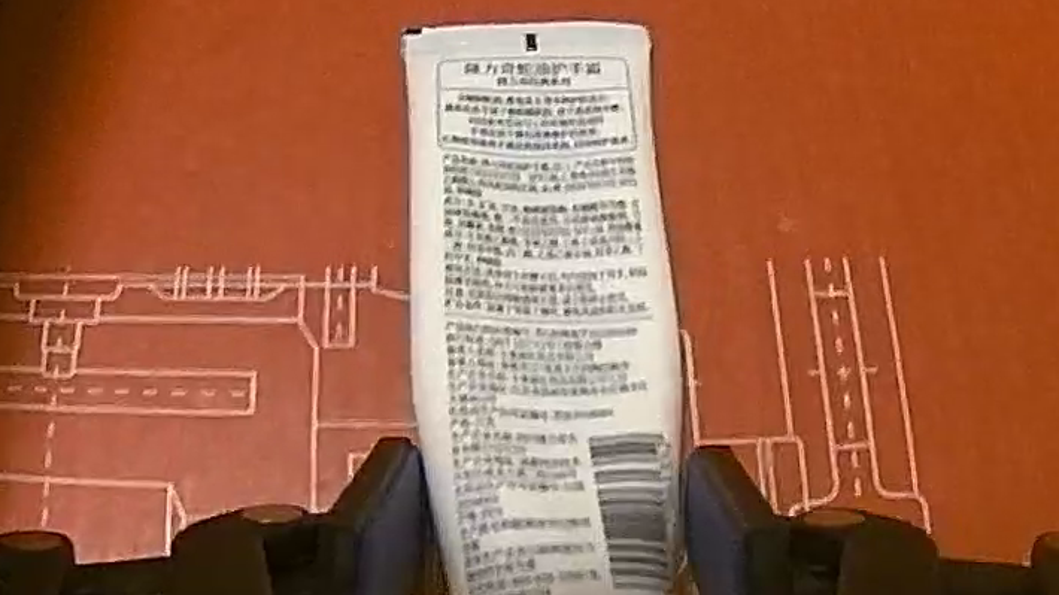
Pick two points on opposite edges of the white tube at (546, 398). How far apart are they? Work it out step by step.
Actual size ≈ 3.9 cm
Opposite edges: (414, 401), (681, 395)
Size in pixels = √((681 - 414)² + (401 - 395)²) = 267 px
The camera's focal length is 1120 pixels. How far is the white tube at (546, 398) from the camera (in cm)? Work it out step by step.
Distance = focal length · actual size / size in pixels = 1120 · 3.9 / 267 = 16.4 cm
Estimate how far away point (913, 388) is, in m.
0.183
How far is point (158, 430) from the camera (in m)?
0.171
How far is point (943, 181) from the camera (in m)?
0.201
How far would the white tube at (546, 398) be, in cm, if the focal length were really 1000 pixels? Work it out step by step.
Distance = focal length · actual size / size in pixels = 1000 · 3.9 / 267 = 14.6 cm
